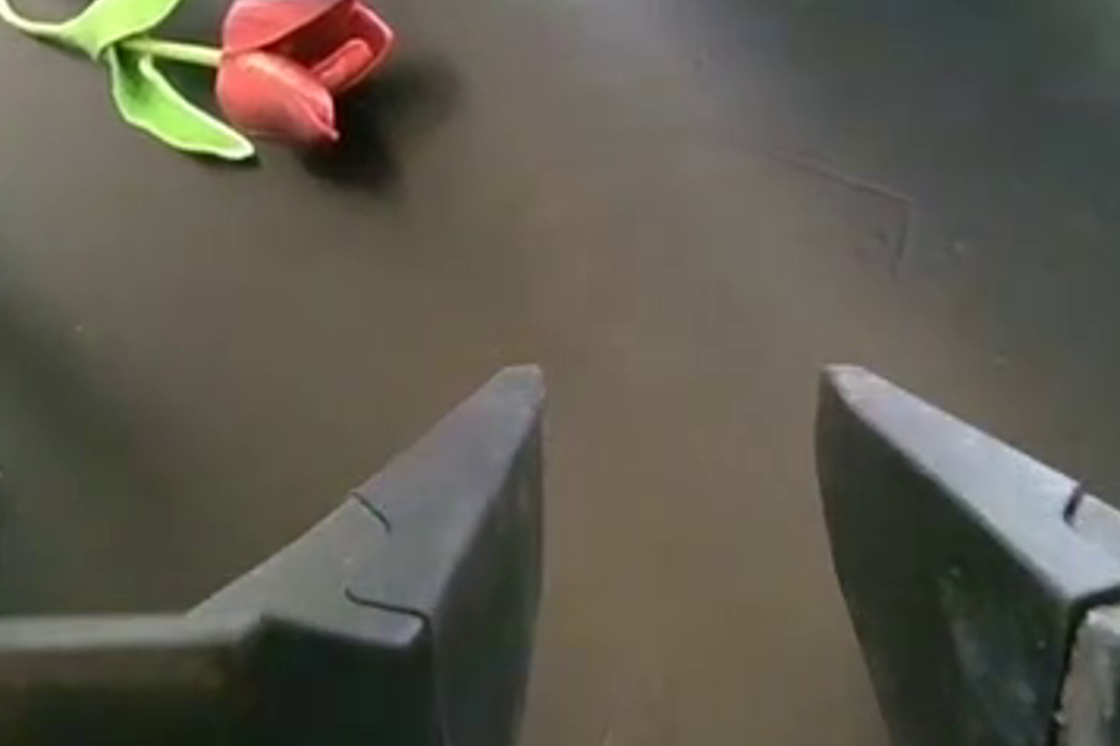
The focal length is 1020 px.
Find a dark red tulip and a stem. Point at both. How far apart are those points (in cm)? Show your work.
Dark red tulip: pixel (312, 36), depth: about 26.6 cm
Stem: pixel (186, 51), depth: about 30.0 cm
Difference across the image: about 4.7 cm
Depth difference = 30.0 - 26.6 = 3.4 cm
Total distance = sqrt(difference across the image^2 + depth difference^2) = sqrt(4.7^2 + 3.4^2) = 5.8 cm
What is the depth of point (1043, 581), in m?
0.064
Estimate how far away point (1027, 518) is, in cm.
7.2
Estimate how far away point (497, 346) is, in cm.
22.3
